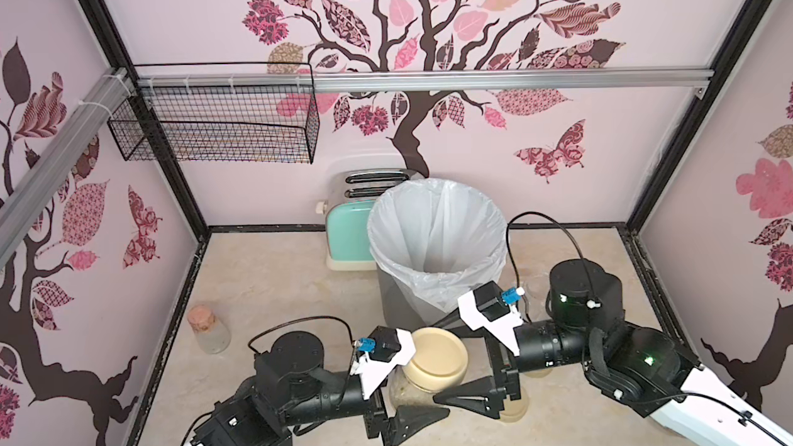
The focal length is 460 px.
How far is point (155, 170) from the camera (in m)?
1.06
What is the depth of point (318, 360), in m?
0.49
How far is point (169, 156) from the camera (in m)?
1.05
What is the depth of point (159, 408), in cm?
91.9
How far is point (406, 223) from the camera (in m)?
0.97
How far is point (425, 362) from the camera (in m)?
0.64
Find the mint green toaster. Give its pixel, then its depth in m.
(348, 216), 1.025 m
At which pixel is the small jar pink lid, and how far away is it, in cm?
(210, 331), 93.8 cm
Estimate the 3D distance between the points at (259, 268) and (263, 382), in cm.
71.8
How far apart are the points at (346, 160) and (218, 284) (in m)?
0.44
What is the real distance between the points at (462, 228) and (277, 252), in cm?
50.8
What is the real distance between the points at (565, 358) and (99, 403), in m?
0.82
